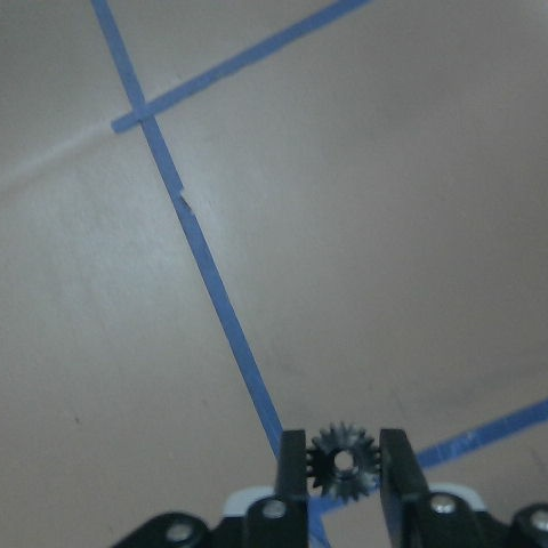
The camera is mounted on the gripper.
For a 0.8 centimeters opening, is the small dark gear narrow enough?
no
